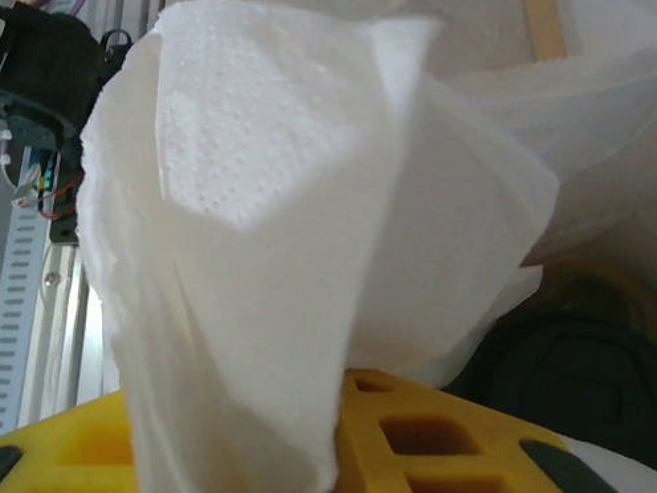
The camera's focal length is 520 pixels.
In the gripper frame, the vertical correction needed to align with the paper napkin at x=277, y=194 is 4.4 centimetres up.
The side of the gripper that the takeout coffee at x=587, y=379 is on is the right.
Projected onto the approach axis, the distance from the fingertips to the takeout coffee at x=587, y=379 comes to 8.2 centimetres.
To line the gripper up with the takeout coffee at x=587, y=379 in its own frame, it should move 12.8 centimetres right and 8.2 centimetres down.
